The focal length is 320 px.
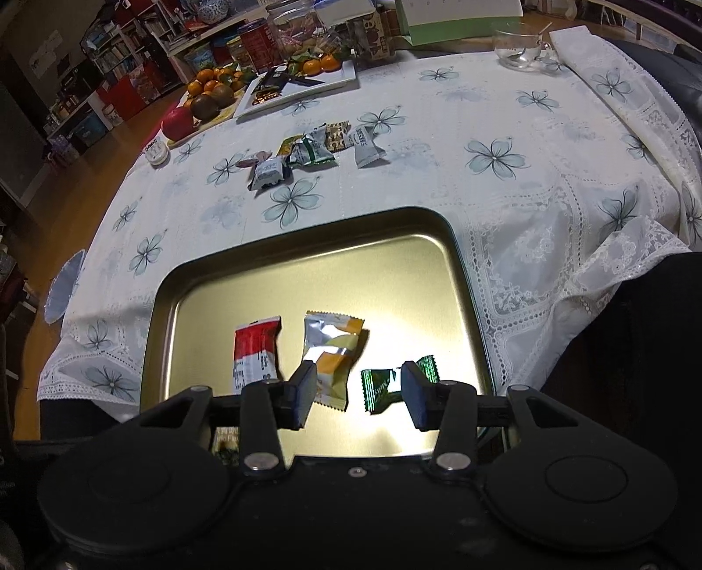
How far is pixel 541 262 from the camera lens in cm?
26.2

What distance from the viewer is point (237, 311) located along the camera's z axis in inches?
12.29

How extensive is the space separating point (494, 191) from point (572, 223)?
0.296ft

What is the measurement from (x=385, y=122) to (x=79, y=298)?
60.1cm

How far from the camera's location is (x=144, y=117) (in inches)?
78.36

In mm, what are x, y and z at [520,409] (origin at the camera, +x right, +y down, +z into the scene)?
(42, 32, 74)

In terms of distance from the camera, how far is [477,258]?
0.296 meters

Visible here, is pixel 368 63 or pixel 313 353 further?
pixel 368 63

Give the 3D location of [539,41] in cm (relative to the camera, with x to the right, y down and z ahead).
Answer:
(31.8, -43.7, 39.2)

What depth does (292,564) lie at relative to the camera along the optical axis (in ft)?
0.108

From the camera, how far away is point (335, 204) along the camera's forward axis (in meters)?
0.360

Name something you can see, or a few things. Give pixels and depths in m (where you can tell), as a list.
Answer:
- yellow-and-silver packet [333, 350]: 0.250 m
- tray [461, 282]
- glass cup [519, 42]
- white plate [331, 79]: 0.550 m

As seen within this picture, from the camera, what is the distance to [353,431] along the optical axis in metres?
0.230

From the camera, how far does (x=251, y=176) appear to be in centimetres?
43.8

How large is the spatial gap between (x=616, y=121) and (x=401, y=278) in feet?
1.392

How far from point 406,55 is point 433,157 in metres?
0.385

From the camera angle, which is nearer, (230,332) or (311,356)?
(311,356)

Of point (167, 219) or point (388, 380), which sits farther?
point (167, 219)
